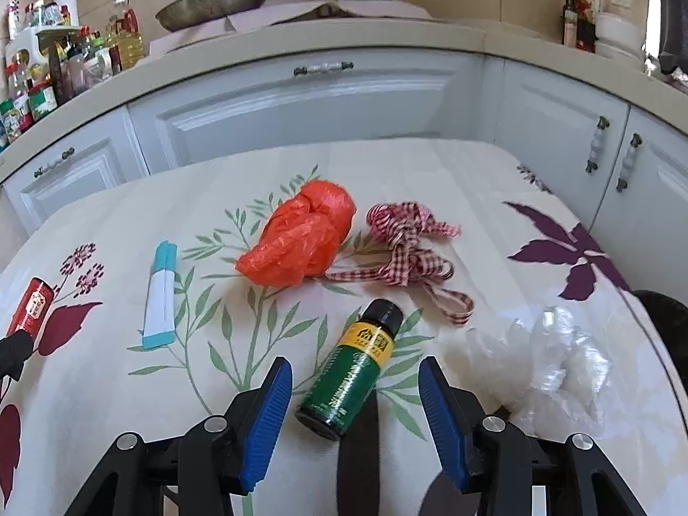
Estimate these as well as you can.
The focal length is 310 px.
[request] Estimate how far from the lens the orange plastic bag seen at (305, 231) is. Give it in cm. Round it.
[reply] 15
[request] Can I get the width of the orange plastic bag seen at (305, 231)? Give it in cm. Round it.
[reply] 4
